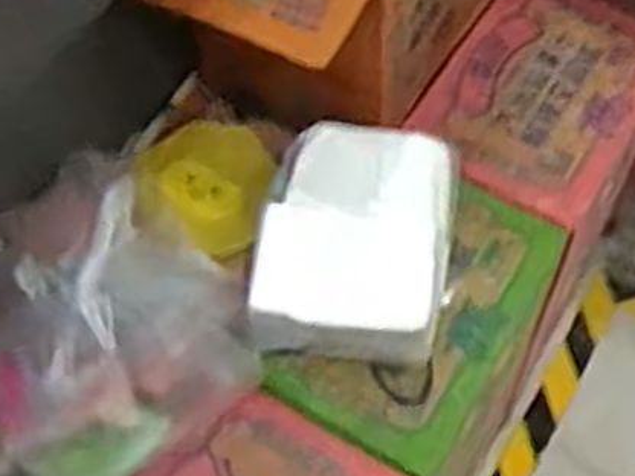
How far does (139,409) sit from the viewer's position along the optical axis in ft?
2.777

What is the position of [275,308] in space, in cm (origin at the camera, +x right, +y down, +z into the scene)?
(-3.2, 5.5, 86.3)

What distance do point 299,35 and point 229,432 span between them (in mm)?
325

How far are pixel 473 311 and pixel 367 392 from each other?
11.7 centimetres

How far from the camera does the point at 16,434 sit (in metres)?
0.839

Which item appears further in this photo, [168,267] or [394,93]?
[394,93]

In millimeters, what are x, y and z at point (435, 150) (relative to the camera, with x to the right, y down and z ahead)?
(103, -76, 921)

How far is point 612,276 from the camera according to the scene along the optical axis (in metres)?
1.597

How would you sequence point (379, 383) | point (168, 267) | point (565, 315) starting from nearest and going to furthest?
point (168, 267) < point (379, 383) < point (565, 315)

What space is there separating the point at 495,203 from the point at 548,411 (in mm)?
569

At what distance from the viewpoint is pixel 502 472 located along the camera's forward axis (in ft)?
4.648

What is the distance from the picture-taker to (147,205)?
964 millimetres

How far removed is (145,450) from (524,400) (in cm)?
70.4

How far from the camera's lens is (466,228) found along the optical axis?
3.126ft

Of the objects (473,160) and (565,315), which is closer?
(473,160)

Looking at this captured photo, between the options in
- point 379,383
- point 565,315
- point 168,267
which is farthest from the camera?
point 565,315

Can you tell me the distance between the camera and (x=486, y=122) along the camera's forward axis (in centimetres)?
103.7

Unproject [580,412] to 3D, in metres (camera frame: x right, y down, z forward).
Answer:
(0.358, 0.237, 1.451)

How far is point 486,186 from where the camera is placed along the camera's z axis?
97.6 cm

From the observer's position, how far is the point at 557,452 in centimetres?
142.9

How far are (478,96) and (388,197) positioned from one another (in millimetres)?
198

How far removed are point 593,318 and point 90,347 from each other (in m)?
0.942
